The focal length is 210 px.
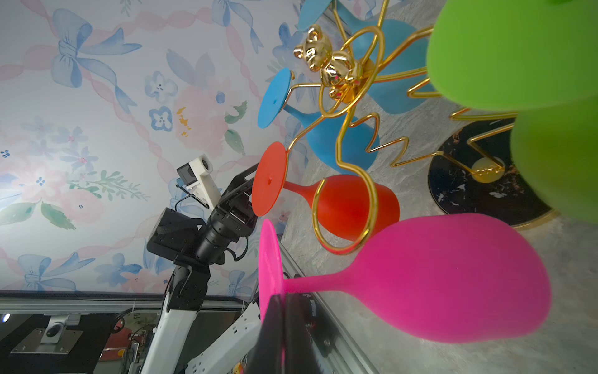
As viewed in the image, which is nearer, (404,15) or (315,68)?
(315,68)

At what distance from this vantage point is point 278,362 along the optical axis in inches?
2.38

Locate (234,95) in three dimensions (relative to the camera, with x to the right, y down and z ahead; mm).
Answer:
(-146, -254, 624)

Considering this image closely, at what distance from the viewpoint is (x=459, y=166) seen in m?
0.319

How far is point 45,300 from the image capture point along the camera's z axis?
1.825ft

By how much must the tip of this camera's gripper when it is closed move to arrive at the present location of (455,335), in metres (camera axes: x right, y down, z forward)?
(0.097, 0.026, 0.021)

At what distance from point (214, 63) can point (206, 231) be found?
17.77 inches

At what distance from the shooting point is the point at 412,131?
1.378ft

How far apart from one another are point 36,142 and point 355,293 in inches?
27.66

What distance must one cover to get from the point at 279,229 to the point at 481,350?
23.82 inches

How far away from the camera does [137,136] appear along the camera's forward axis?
1.783 ft

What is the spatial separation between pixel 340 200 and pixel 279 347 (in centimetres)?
18.7

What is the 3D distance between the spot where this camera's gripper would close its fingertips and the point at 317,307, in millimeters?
493

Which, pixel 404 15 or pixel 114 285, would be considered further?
pixel 114 285

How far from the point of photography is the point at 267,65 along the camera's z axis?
64.6 centimetres

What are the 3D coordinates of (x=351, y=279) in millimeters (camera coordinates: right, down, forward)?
(43, 54, 131)

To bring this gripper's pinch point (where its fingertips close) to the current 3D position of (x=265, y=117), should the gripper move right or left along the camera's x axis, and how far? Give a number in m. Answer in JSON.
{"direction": "left", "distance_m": 0.021}

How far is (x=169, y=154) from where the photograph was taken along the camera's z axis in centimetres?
58.5

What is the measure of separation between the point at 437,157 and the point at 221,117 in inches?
21.23

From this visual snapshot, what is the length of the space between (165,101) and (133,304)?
0.581 meters

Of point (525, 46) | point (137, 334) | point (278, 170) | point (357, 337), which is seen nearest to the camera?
point (525, 46)

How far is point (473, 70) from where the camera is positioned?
0.249 feet

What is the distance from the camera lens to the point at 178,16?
52.4cm

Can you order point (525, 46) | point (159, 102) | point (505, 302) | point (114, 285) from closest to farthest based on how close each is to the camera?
point (525, 46), point (505, 302), point (159, 102), point (114, 285)

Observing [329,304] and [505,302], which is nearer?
[505,302]

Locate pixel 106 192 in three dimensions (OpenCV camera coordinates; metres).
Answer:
(-0.463, 0.012, 0.550)

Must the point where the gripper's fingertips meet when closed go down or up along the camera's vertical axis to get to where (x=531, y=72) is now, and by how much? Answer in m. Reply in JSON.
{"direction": "up", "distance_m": 0.083}
